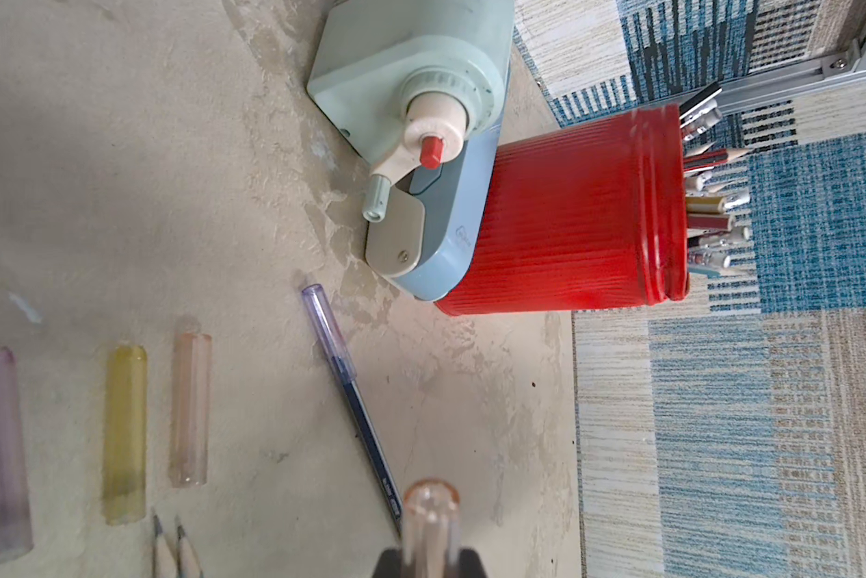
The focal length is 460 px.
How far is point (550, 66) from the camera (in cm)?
62.2
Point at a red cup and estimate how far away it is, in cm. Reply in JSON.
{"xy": [583, 227], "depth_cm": 24.0}
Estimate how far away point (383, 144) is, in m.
0.227
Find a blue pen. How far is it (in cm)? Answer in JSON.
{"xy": [314, 296], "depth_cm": 20.0}
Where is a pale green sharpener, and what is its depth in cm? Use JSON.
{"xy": [418, 33], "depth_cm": 18.2}
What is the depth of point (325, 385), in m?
0.213
